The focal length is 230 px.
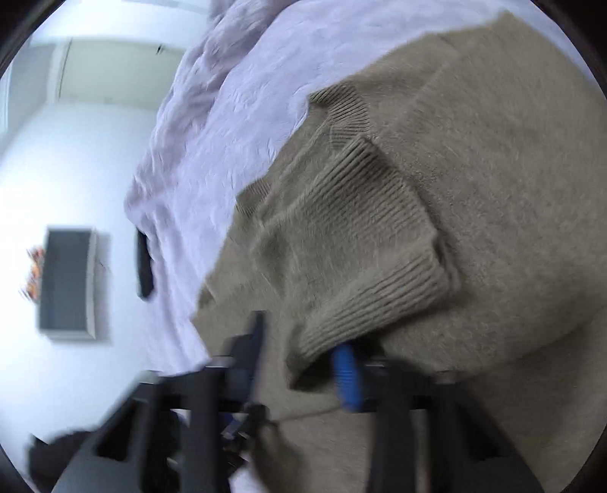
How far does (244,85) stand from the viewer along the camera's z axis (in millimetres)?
264

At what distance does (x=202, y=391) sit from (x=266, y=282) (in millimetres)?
113

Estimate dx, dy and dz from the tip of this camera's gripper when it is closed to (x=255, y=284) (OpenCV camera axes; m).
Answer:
(-0.034, -0.016, 0.051)

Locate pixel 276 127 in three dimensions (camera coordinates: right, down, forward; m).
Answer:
(-0.020, -0.122, 0.192)

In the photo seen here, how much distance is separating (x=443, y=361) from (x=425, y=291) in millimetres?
35

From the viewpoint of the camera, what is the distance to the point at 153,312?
588mm

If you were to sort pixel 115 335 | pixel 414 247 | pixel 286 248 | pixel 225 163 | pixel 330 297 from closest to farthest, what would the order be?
pixel 414 247 → pixel 330 297 → pixel 286 248 → pixel 225 163 → pixel 115 335

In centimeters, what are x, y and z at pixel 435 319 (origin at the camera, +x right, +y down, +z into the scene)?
(5.8, 2.6, 8.4)

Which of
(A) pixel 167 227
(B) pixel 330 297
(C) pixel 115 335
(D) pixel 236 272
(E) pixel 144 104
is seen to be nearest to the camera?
(B) pixel 330 297

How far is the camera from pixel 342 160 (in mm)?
100

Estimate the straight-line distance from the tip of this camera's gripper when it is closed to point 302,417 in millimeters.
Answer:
90

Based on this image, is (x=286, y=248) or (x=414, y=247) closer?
(x=414, y=247)

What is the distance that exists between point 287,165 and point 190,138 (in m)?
0.373

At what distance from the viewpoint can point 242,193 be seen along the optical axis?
0.629ft

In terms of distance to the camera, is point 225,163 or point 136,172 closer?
point 225,163

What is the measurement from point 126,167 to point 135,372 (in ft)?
5.212

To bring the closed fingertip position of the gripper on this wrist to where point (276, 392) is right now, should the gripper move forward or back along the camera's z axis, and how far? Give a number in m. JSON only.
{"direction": "forward", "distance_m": 0.033}

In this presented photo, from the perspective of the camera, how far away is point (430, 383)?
0.209ft

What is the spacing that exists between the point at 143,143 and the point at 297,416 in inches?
95.21

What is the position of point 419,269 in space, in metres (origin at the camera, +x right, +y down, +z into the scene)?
(0.045, 0.004, 0.078)

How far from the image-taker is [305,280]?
12.4 centimetres

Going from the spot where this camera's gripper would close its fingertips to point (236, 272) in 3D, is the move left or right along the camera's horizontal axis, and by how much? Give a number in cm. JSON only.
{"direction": "left", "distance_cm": 5.4}

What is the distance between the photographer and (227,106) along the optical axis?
0.297m

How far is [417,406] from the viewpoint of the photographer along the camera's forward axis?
0.061m

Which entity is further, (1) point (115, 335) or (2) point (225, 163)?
(1) point (115, 335)

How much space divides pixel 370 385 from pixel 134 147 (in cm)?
238.9

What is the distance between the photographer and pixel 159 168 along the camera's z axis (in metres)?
0.438
